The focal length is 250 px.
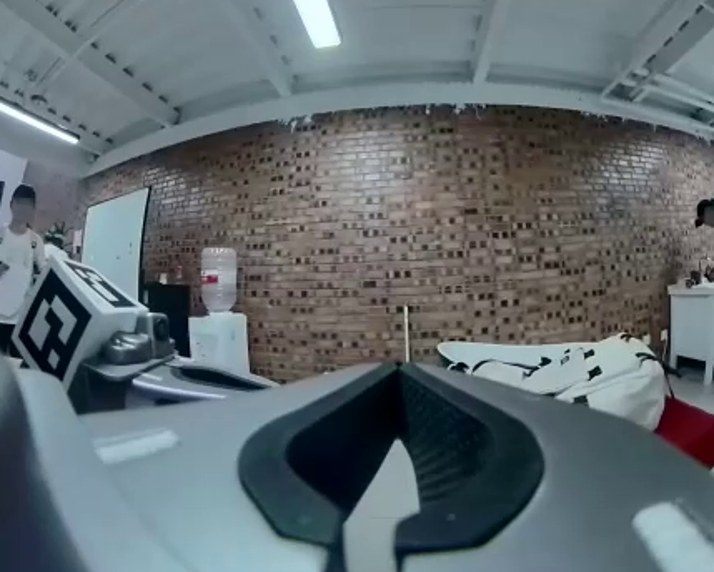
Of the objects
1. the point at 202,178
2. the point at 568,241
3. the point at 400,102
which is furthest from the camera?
the point at 202,178

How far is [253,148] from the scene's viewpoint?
1.854m

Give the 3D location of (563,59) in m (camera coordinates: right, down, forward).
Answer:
(1.636, -1.818, 1.077)

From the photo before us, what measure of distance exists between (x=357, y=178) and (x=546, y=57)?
1918 mm

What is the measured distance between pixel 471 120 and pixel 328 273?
1.559 meters

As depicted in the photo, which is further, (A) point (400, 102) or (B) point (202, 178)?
(B) point (202, 178)

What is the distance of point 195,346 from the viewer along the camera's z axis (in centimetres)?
159.7

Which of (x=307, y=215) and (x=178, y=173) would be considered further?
(x=178, y=173)

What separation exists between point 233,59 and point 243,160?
2.842 feet

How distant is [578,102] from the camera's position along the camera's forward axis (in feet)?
3.988

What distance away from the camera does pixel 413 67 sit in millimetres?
1546

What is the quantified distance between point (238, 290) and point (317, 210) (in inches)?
34.14

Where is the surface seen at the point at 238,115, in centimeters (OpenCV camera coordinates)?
(-112.2, -145.9, 186.9)

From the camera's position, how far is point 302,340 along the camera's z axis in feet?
5.990

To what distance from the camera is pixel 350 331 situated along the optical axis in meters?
1.746

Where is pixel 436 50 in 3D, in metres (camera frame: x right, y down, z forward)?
(0.550, -1.792, 1.334)

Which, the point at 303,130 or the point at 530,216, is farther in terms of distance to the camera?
the point at 303,130

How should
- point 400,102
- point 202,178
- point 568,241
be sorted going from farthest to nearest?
point 202,178 → point 400,102 → point 568,241

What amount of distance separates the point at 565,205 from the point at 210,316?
2.561 meters

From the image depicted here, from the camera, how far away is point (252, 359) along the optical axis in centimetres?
192.7

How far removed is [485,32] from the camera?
0.988 metres

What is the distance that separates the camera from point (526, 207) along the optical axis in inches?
56.29

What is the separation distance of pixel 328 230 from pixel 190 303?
4.466ft
